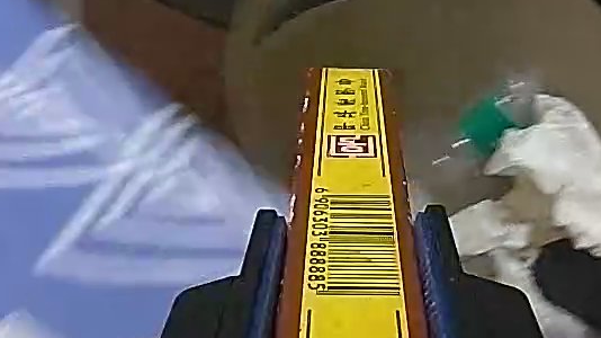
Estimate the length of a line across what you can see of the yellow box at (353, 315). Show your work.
Physical size: about 2.0 cm
Opposite edges: (276, 321), (426, 311)
Apparent size = sqrt((426 - 276)^2 + (321 - 311)^2) = 150 px
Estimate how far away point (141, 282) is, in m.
0.201
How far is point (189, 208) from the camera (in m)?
0.219
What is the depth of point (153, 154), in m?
0.230
